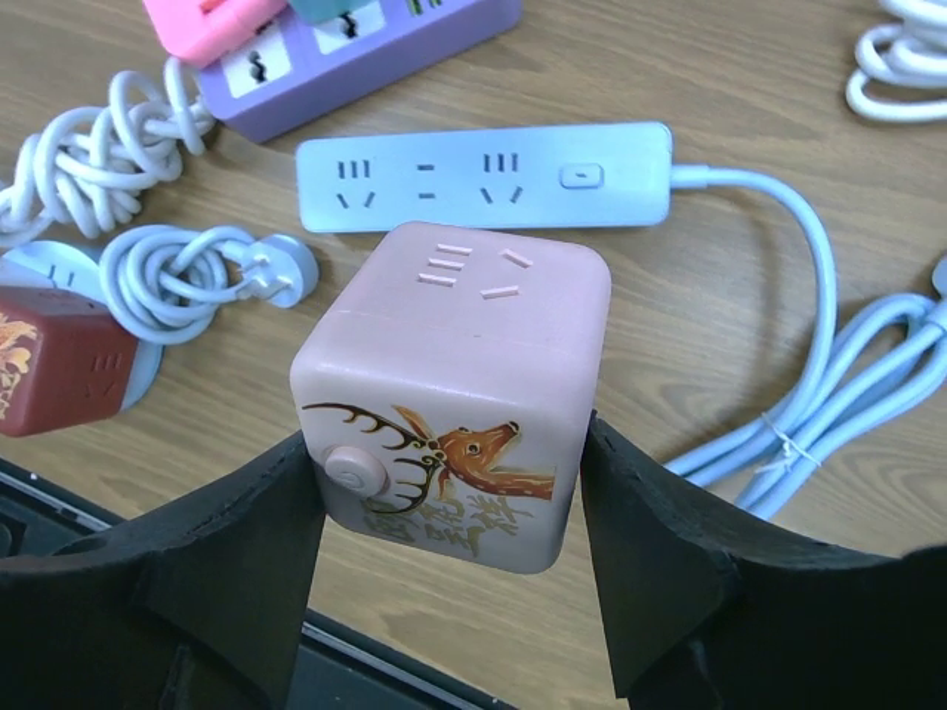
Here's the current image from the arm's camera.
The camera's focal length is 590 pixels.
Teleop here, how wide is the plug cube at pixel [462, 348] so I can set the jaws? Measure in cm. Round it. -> Around 5 cm.
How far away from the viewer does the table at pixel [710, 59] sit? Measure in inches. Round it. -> Around 11 in.
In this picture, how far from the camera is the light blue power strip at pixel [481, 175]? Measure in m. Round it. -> Around 0.26 m.
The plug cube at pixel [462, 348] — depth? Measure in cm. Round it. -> Around 11 cm.
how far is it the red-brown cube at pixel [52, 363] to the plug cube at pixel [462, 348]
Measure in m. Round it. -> Around 0.23 m.
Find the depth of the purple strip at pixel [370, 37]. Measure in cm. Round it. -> Around 27 cm.
